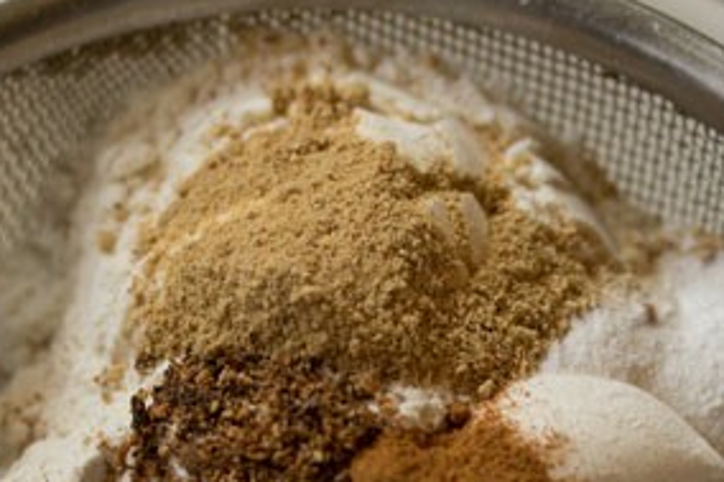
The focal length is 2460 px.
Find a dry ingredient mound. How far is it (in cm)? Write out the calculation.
Location: (355, 258)
Endpoints: (151, 233), (595, 289)
Size in the image = √((595 - 151)² + (289 - 233)²) = 448 px
True size ≈ 5.5 cm
Distance = focal length × true size / size in the image = 2460 × 5.5 / 448 = 30.2 cm
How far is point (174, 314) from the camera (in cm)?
30.4
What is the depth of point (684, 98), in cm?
32.4
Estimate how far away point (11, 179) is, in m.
0.351
